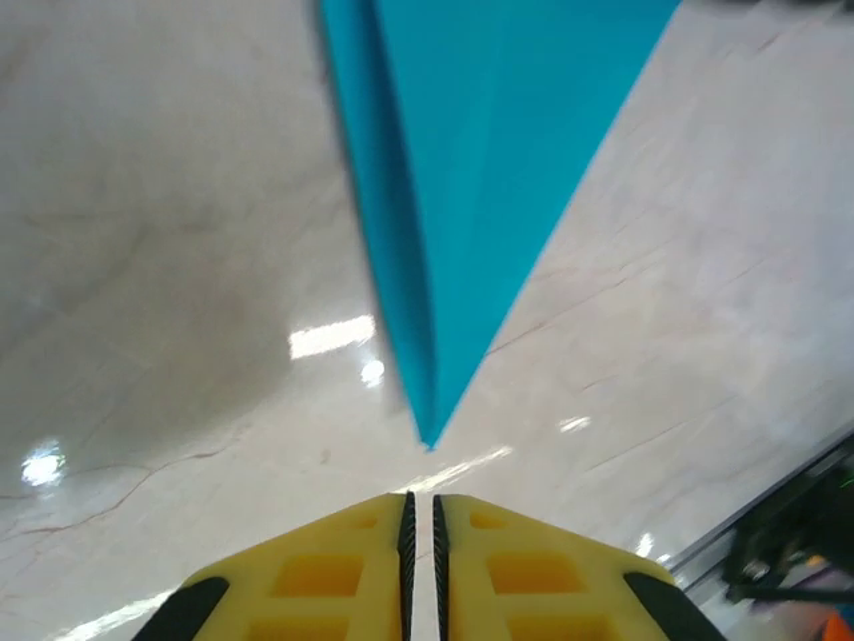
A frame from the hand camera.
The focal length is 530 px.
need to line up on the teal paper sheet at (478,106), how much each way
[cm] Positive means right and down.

(1, -6)

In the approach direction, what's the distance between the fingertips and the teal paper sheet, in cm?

5

